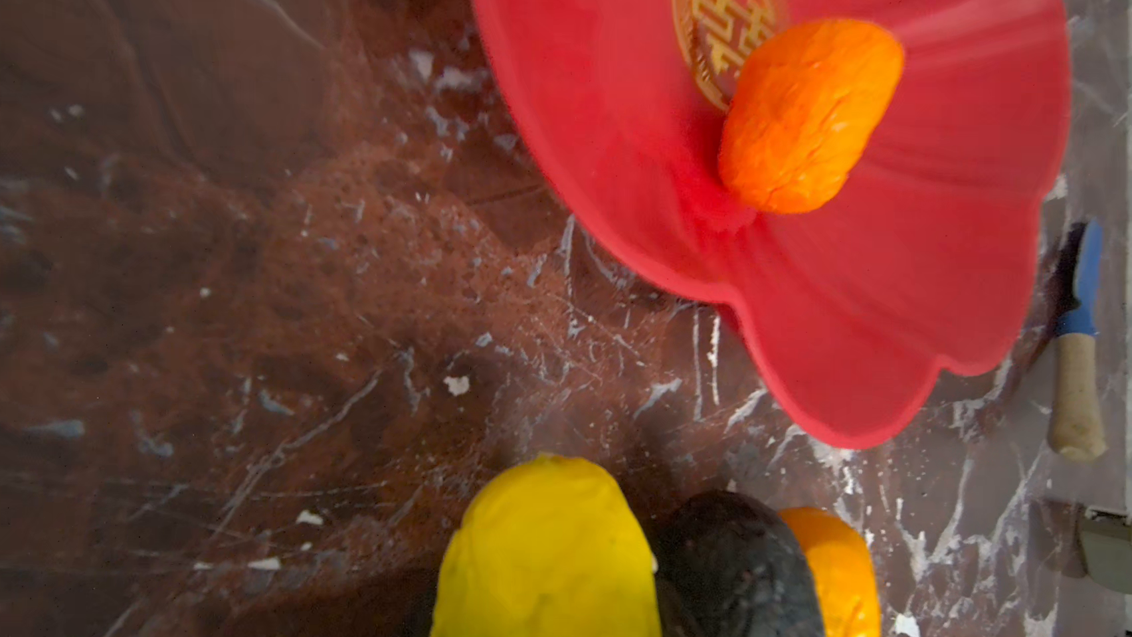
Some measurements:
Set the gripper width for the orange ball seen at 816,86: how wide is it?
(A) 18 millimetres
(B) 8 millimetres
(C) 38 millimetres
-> C
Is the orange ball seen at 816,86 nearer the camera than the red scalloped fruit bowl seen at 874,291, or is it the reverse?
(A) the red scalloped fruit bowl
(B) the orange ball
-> B
